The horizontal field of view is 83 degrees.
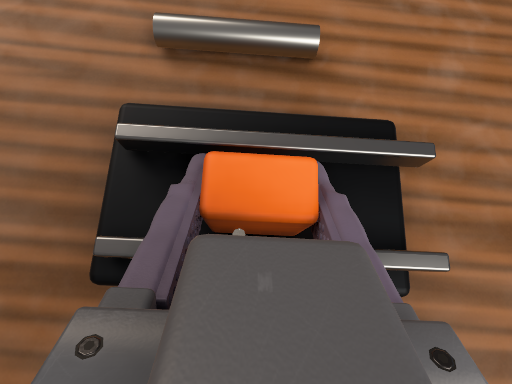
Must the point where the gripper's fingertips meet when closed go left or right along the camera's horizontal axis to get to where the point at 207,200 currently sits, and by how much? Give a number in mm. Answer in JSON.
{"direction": "left", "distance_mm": 20}

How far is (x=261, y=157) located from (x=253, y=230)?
41mm

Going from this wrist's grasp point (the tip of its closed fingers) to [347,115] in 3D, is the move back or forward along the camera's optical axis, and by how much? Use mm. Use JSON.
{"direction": "forward", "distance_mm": 70}

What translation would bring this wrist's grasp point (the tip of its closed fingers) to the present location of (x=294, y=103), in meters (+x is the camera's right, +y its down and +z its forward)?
(0.031, -0.060, 0.071)

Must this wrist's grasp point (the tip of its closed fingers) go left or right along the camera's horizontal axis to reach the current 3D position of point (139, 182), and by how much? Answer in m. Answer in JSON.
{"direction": "left", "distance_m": 0.068}

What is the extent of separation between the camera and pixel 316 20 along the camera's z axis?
0.859 ft

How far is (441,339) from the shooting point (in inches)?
2.37

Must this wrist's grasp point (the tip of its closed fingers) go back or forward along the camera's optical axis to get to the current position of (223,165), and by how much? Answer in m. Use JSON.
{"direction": "back", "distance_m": 0.047}

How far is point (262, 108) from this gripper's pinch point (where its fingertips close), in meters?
0.088

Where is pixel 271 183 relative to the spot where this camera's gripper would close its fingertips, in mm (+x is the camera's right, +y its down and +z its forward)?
(6, 9, -48)

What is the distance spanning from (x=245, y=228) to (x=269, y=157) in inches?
1.48

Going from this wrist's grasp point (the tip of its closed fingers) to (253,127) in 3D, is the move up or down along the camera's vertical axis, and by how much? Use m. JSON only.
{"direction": "up", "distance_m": 0.028}

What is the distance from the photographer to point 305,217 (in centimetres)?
11.8

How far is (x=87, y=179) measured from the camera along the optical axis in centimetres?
21.3

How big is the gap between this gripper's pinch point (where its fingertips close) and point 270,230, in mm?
41

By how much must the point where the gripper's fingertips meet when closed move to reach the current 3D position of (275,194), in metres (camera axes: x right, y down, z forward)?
(0.007, 0.014, -0.049)

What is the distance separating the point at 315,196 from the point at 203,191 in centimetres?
4.6

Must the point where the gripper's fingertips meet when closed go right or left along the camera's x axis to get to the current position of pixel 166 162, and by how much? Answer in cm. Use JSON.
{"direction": "left", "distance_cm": 5.4}

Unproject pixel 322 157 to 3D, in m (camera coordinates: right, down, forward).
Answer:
(0.039, -0.020, 0.170)

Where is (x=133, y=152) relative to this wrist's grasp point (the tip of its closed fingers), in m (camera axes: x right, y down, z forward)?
(-0.074, -0.011, 0.005)
